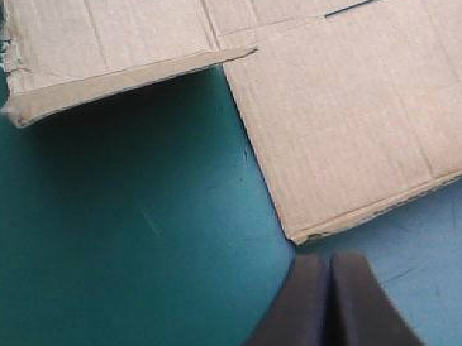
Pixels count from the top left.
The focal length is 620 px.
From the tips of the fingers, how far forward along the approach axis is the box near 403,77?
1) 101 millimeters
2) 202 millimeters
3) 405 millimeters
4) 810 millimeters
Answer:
2) 202 millimeters
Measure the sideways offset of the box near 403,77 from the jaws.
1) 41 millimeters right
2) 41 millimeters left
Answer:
1) 41 millimeters right
